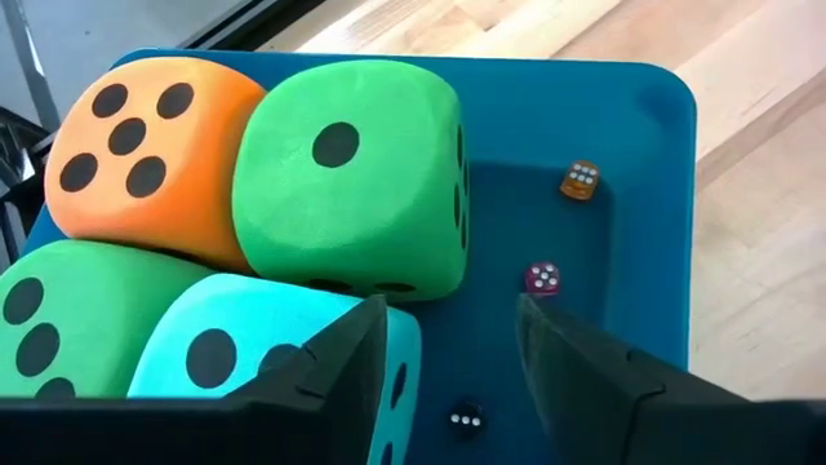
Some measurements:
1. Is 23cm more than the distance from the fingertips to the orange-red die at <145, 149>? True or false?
true
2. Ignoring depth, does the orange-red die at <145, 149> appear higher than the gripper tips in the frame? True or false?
True.
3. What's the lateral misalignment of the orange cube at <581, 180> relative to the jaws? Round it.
For the orange cube at <581, 180>: 7cm to the right.
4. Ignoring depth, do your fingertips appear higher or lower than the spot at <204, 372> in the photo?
In the photo, the fingertips appear higher than the spot at <204, 372>.
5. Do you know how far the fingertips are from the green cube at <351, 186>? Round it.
Roughly 5cm.
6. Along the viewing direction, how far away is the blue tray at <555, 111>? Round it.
It's roughly 17cm from the lens.
